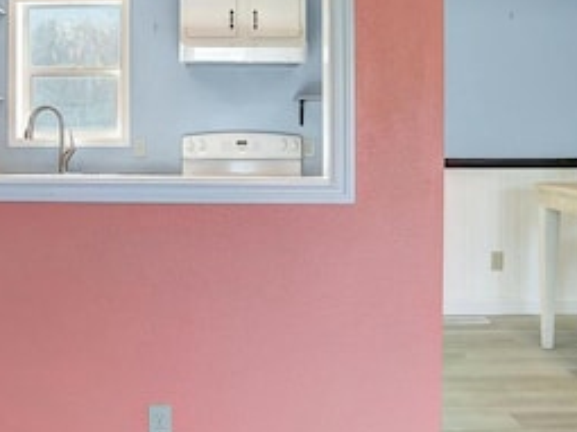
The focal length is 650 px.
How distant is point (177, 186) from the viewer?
1.92m

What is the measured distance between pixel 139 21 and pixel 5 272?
2722 millimetres

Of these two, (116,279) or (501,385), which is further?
(501,385)

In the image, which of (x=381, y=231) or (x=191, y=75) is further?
(x=191, y=75)

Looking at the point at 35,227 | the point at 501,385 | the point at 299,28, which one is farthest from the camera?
the point at 299,28

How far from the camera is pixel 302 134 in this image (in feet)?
14.5

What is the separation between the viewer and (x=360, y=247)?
6.55 feet

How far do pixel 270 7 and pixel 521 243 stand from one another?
2174 millimetres

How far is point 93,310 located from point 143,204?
351mm

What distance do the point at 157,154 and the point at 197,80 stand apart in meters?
0.57

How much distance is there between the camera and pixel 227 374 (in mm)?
2007

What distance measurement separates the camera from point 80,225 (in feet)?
6.26

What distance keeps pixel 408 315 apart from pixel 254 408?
53 cm

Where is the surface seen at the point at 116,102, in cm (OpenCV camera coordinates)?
(-119, -78, 430)

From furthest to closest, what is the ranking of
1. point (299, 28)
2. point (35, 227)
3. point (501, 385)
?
point (299, 28) → point (501, 385) → point (35, 227)

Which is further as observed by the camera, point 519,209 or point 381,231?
point 519,209

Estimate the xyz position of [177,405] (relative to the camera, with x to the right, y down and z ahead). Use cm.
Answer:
(-34, 56, 201)

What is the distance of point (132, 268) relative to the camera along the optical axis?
1.94m

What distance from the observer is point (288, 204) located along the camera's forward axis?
1.96m

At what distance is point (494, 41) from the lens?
4.37m

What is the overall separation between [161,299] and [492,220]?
9.68 feet

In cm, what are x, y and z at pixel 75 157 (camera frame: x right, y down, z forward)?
(-145, -40, 427)

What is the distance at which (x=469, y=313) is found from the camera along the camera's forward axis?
446 centimetres
